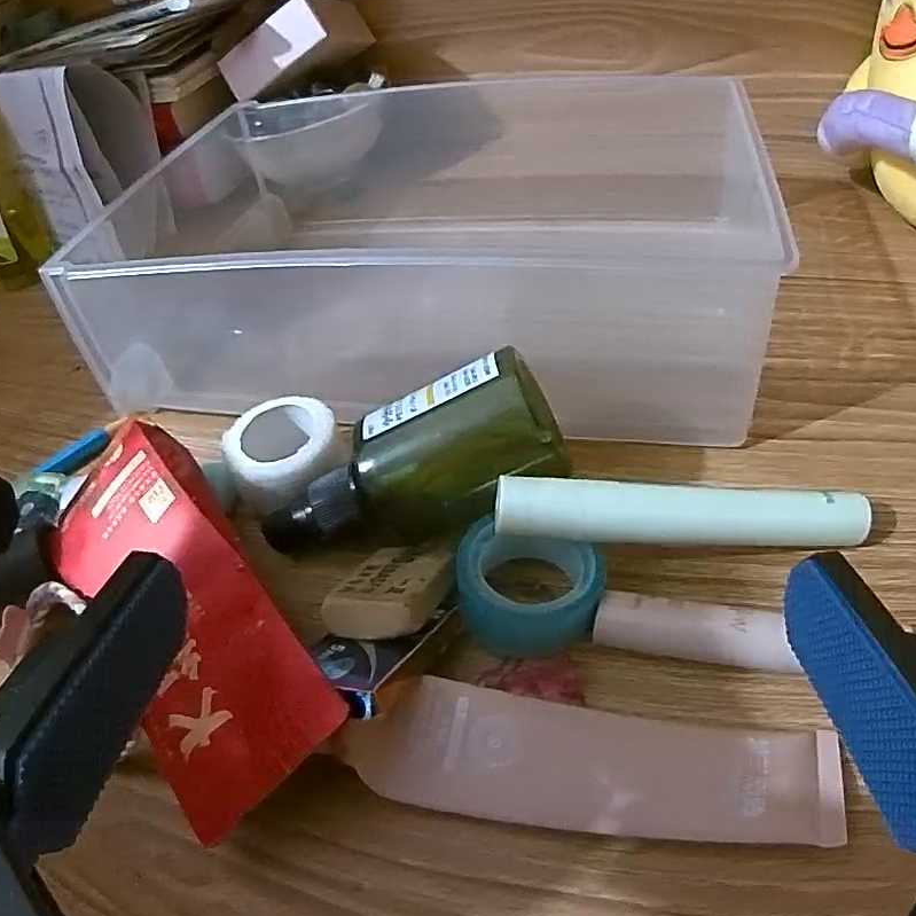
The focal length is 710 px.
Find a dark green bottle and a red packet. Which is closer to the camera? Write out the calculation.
Dark green bottle: at (429, 458), depth ~ 18.8 cm
Red packet: at (244, 701), depth ~ 14.2 cm
Comparison: 14.2 < 18.8
Answer: red packet
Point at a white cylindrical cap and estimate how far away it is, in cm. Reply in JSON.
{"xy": [531, 503], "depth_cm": 17.8}
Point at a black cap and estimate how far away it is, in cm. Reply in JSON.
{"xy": [327, 509], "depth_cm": 19.7}
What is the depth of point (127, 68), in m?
0.35
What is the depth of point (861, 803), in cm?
12.6
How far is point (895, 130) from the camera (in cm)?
23.7
